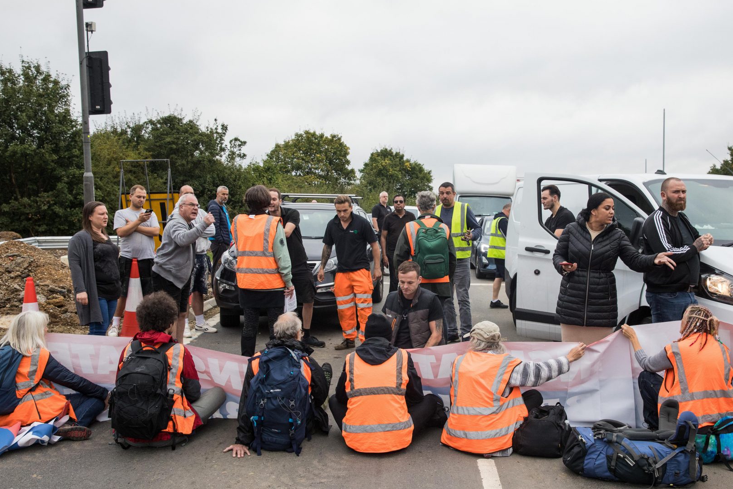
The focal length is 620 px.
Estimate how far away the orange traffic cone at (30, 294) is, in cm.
594.5
